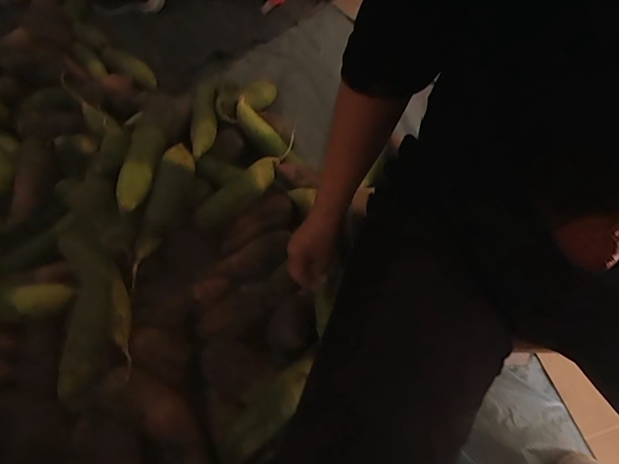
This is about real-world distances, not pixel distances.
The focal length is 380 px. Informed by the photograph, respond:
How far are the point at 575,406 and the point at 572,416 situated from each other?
16 millimetres

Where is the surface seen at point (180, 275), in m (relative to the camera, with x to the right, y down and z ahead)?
(-0.235, 0.079, 0.687)

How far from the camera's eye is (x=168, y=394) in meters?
0.574

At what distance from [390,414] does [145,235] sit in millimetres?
492

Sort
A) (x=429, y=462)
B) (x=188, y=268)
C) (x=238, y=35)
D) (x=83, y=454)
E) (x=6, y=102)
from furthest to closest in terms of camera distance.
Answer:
(x=238, y=35) → (x=6, y=102) → (x=188, y=268) → (x=83, y=454) → (x=429, y=462)

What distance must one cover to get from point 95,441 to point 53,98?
2.591ft

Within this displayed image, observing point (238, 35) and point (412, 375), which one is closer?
point (412, 375)

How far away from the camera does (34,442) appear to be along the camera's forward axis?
564 mm

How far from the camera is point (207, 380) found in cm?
58.7

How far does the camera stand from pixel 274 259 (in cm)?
71.9

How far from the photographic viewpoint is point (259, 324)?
634mm

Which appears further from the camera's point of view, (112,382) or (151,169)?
(151,169)

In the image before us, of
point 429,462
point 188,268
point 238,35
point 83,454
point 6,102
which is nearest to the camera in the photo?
point 429,462

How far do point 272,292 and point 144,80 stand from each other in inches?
25.42

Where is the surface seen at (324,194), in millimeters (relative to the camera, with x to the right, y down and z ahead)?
(18, -45, 456)

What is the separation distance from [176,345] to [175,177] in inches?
11.49

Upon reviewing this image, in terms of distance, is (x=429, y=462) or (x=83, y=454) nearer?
(x=429, y=462)

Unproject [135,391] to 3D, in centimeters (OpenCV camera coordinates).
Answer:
(-26.4, 24.3, 57.2)

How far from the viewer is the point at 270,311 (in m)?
0.644

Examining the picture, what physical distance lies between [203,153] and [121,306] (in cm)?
31.7

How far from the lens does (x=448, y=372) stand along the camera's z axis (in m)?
0.532

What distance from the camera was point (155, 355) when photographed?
597 mm

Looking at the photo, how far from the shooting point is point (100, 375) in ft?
1.936
